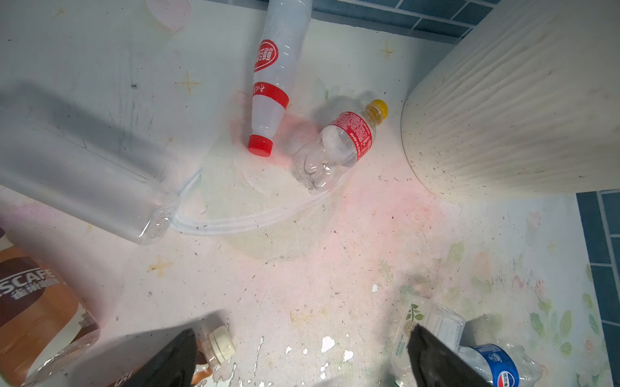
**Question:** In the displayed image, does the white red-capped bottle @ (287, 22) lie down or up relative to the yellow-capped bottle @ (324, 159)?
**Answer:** up

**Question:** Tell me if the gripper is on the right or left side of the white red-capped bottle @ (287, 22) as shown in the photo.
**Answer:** right

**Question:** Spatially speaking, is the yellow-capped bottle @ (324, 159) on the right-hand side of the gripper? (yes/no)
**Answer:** yes

